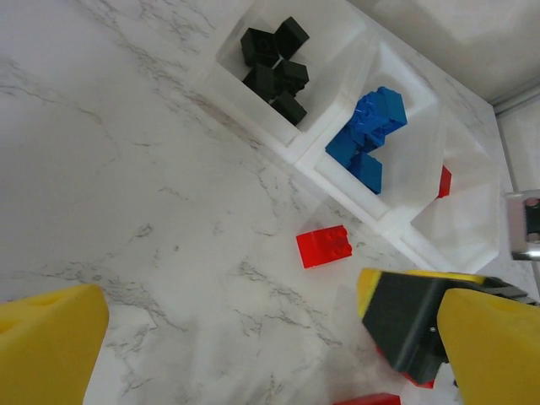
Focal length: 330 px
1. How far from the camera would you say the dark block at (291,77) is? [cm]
33.3 centimetres.
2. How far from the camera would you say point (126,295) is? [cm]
22.5 centimetres.
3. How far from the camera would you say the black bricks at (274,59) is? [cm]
34.1 centimetres.
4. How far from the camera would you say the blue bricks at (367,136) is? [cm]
37.0 centimetres.
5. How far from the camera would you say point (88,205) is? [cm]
22.9 centimetres.
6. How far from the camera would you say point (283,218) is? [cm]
31.5 centimetres.
